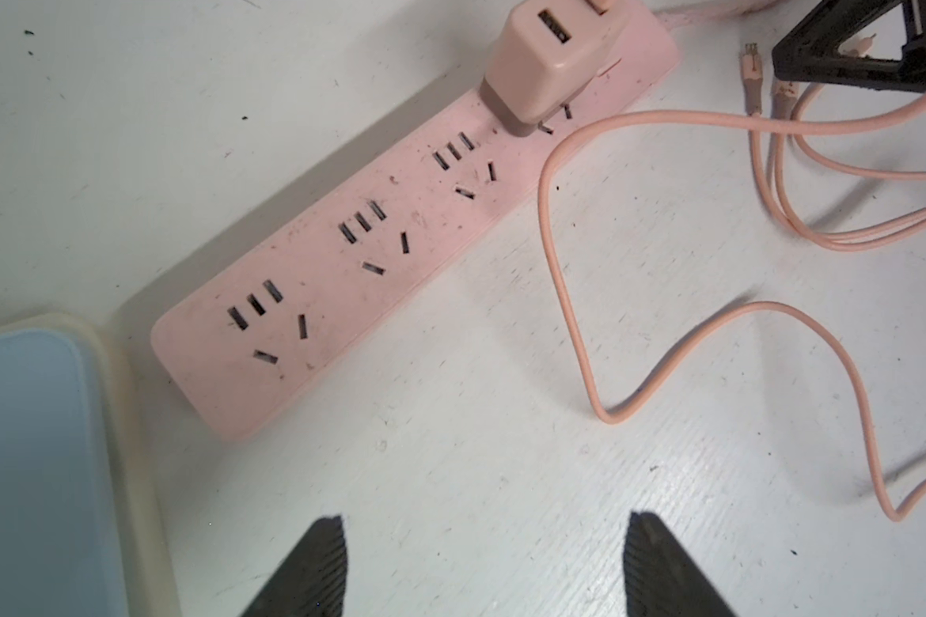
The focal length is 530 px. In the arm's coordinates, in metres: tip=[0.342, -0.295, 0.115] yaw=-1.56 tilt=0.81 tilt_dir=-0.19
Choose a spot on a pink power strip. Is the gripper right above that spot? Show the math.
Pink power strip: at (397, 232)
Where the gripper would land: (430, 485)
Error right in the picture: about -0.017 m
Error up in the picture: about 0.078 m
Picture right, in the arm's axes = (cos(yaw), sin(yaw)) = (cos(-1.56), sin(-1.56)) = (0.011, -1.000)
Picture up, in the arm's axes = (-sin(yaw), cos(yaw)) = (1.000, 0.011)
Move = error right * picture right + error up * picture up = -0.017 * (0.011, -1.000) + 0.078 * (1.000, 0.011) = (0.078, 0.018) m
Target = tip + move = (0.342, -0.295) + (0.078, 0.018) = (0.420, -0.277) m
Length of the move = sqrt(0.078^2 + 0.018^2) = 0.080 m
Lined up (within 0.02 m)? 0.080 >= 0.02, so no
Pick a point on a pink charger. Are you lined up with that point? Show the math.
Pink charger: at (551, 62)
Where the gripper would land: (430, 485)
Error right in the picture: about 0.025 m
Error up in the picture: about 0.119 m
Picture right, in the arm's axes = (cos(yaw), sin(yaw)) = (cos(-1.56), sin(-1.56)) = (0.011, -1.000)
Picture up, in the arm's axes = (-sin(yaw), cos(yaw)) = (1.000, 0.011)
Move = error right * picture right + error up * picture up = 0.025 * (0.011, -1.000) + 0.119 * (1.000, 0.011) = (0.119, -0.024) m
Target = tip + move = (0.342, -0.295) + (0.119, -0.024) = (0.461, -0.319) m
Length of the move = sqrt(0.119^2 + (-0.024)^2) = 0.121 m
Lined up (within 0.02 m)? 0.121 >= 0.02, so no
